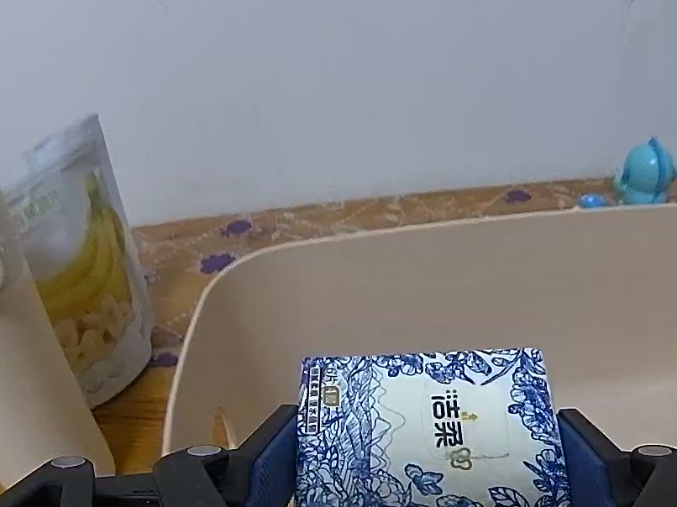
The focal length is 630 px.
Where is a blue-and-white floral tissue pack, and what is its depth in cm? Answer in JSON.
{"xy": [412, 446], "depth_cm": 13.0}
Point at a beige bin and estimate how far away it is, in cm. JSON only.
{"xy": [674, 321], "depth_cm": 33.3}
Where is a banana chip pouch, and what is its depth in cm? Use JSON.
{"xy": [66, 208], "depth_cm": 31.2}
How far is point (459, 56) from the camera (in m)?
0.512
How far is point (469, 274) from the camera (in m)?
0.295
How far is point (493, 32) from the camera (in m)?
0.505
